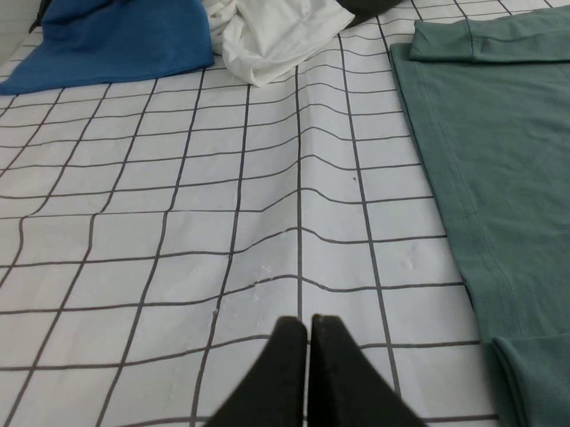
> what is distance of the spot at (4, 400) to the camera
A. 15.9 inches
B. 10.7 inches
B
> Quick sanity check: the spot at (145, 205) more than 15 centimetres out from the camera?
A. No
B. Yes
B
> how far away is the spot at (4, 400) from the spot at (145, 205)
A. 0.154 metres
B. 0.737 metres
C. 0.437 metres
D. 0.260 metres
A
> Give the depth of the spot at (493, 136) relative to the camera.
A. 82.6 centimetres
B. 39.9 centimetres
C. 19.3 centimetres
B
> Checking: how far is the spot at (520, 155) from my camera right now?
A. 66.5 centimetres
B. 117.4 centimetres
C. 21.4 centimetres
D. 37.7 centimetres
D
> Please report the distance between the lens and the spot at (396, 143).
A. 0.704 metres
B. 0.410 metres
B
